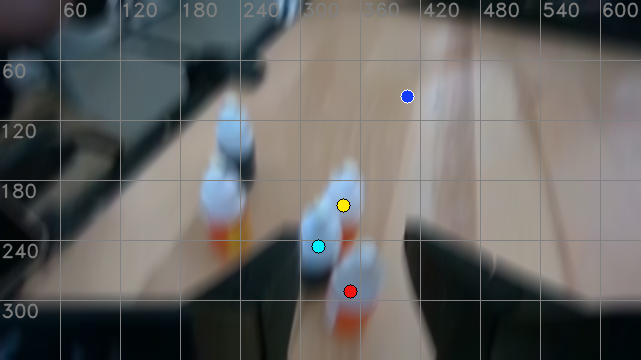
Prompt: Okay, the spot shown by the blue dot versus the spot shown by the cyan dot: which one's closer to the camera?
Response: the spot shown by the cyan dot

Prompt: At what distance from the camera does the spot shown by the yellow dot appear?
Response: 0.129 m

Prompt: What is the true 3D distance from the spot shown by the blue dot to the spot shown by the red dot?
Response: 0.186 m

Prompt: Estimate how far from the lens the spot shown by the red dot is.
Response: 0.110 m

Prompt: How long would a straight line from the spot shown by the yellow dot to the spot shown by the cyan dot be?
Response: 0.020 m

